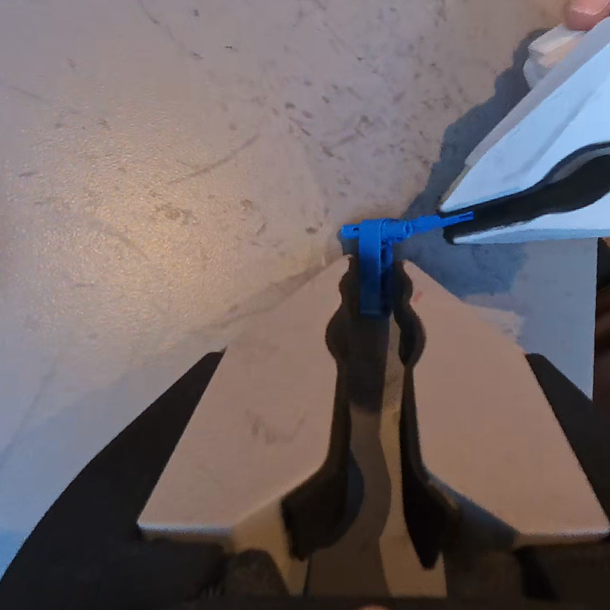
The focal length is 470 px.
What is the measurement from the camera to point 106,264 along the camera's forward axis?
0.13 meters

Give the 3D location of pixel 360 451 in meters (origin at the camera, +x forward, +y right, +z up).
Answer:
(0.146, 0.019, -0.046)

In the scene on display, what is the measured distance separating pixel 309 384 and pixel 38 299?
0.07 m

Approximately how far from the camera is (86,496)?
7.4 cm

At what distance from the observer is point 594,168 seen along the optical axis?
0.13 meters

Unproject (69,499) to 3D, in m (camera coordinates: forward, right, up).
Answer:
(0.074, -0.032, -0.028)

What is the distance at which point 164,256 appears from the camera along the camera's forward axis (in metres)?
0.13

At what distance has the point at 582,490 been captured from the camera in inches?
2.47

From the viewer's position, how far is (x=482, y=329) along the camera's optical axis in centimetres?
9.7

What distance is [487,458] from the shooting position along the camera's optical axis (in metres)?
0.07

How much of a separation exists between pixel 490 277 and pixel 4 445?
159mm

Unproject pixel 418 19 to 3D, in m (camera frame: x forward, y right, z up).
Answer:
(0.184, 0.048, 0.114)

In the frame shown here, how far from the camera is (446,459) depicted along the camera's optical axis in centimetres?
7.1

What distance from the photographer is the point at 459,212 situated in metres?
0.13
